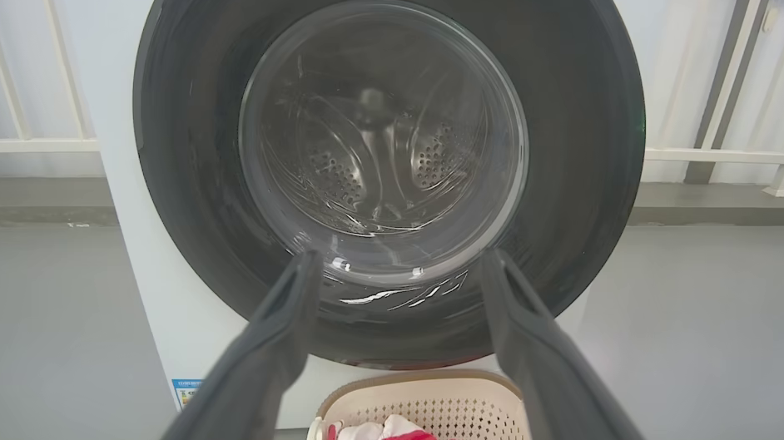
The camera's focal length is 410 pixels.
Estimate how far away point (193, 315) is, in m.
0.519
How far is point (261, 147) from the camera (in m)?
0.456
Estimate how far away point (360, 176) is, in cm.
49.7
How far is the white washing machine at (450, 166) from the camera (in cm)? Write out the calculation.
Real size: about 55.5 cm
Edges: (105, 166), (640, 166)
Apparent size = 640 - 105 = 535 px
Depth = focal length * real size / apparent size = 410 * 55.5 / 535 = 42.5 cm
